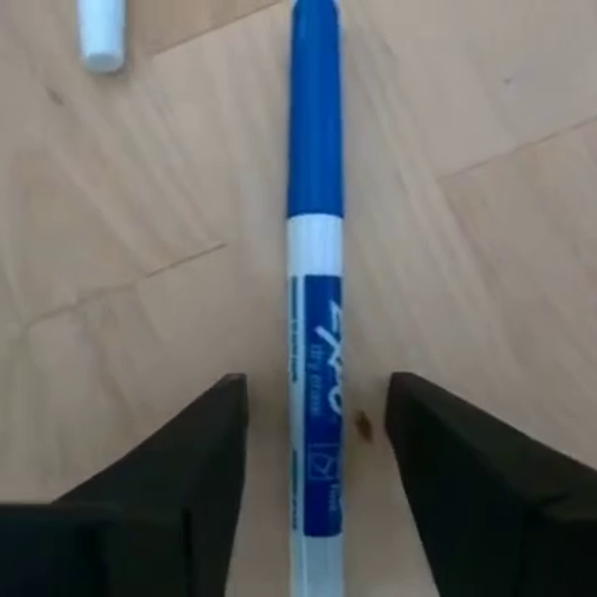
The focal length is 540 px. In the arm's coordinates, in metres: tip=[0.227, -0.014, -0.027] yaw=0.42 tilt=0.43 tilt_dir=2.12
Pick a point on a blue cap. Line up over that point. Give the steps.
Blue cap: at (315, 141)
Where the gripper would land: (316, 392)
Offset right in the picture ≈ 0.000 m
Offset up in the picture ≈ 0.044 m
Picture right, in the arm's axes = (cos(yaw), sin(yaw)) = (cos(0.42), sin(0.42)) = (0.913, 0.408)
Picture up, in the arm's axes = (-sin(yaw), cos(yaw)) = (-0.408, 0.913)
Move = offset right * picture right + offset up * picture up = 0.000 * (0.913, 0.408) + 0.044 * (-0.408, 0.913) = (-0.018, 0.040) m
Target = tip + move = (0.227, -0.014) + (-0.018, 0.040) = (0.209, 0.026) m
Distance to move = sqrt((-0.018)^2 + 0.040^2) = 0.044 m
Lined up before moving (within 0.02 m)? 0.044 >= 0.02, so no
